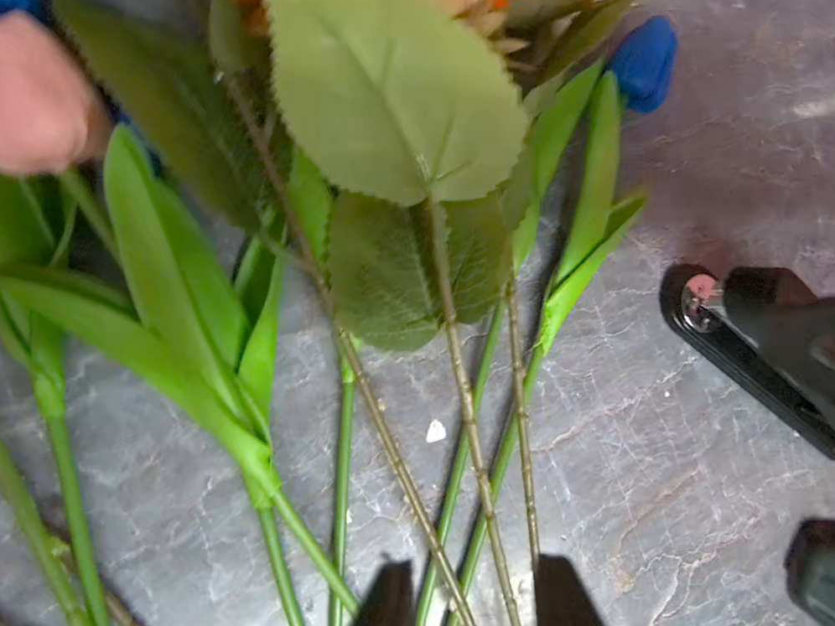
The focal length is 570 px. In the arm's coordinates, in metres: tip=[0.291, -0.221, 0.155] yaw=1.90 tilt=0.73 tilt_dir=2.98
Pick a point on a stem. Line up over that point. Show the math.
Stem: at (434, 210)
Going straight down, the gripper lands at: (338, 460)
Gap right in the image ≈ 0.020 m
Gap up in the image ≈ 0.083 m
Image right, in the arm's axes = (cos(yaw), sin(yaw)) = (cos(1.90), sin(1.90)) = (-0.323, 0.946)
Image up, in the arm's axes = (-sin(yaw), cos(yaw)) = (-0.946, -0.323)
Move = gap right * image right + gap up * image up = 0.020 * (-0.323, 0.946) + 0.083 * (-0.946, -0.323) = (-0.085, -0.008) m
Target = tip + move = (0.291, -0.221) + (-0.085, -0.008) = (0.206, -0.229) m
Distance to move = sqrt((-0.085)^2 + (-0.008)^2) = 0.085 m
Lined up before the move (within 0.02 m)? 0.085 >= 0.02, so no
